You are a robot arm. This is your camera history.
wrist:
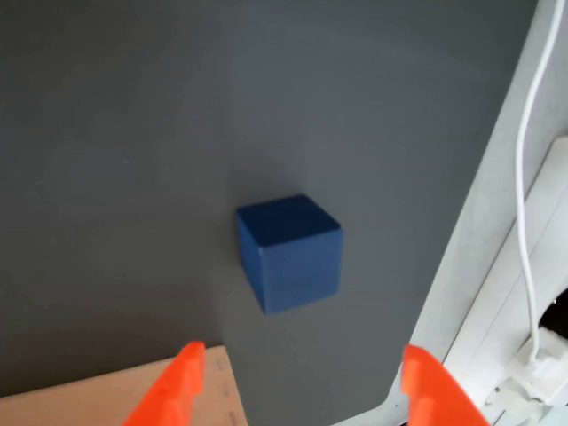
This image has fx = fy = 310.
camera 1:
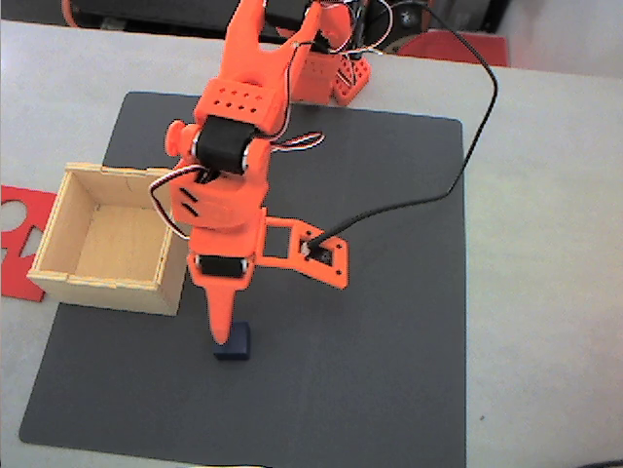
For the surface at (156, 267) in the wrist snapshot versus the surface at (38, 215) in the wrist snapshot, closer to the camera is the surface at (38, 215) in the wrist snapshot.
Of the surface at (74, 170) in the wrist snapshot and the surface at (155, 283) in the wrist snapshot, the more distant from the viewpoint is the surface at (155, 283) in the wrist snapshot.
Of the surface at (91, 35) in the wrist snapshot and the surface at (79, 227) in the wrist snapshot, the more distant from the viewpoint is the surface at (79, 227) in the wrist snapshot.
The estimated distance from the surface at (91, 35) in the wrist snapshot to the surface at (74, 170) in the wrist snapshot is 5.8 cm.
